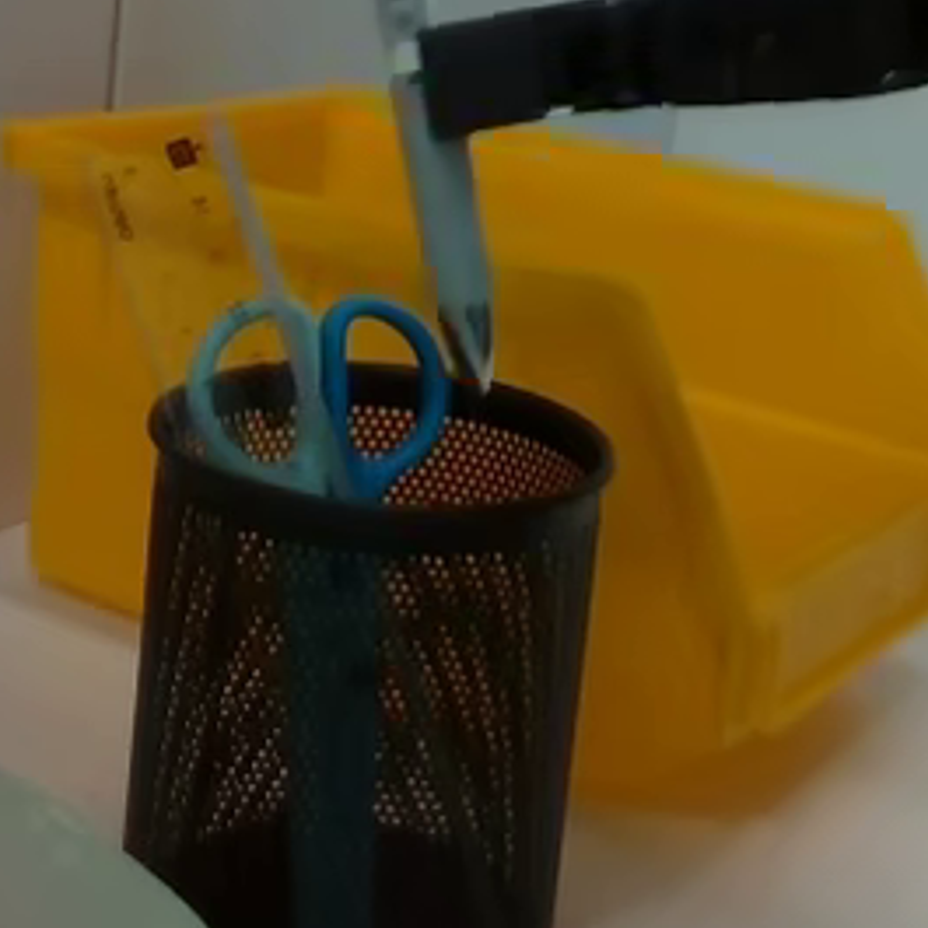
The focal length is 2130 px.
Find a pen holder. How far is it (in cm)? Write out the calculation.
Pixel: (358, 674)
Edges: (137, 703), (570, 731)
Apparent size = √((570 - 137)² + (731 - 703)²) = 434 px
Physical size ≈ 7.6 cm
Depth = focal length × physical size / apparent size = 2130 × 7.6 / 434 = 37.3 cm
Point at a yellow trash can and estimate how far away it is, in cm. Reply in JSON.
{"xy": [747, 330], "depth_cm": 56.6}
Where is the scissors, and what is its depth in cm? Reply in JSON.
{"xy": [327, 464], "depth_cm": 36.2}
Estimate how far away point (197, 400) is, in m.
0.375
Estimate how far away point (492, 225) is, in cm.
60.3
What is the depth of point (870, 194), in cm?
90.9
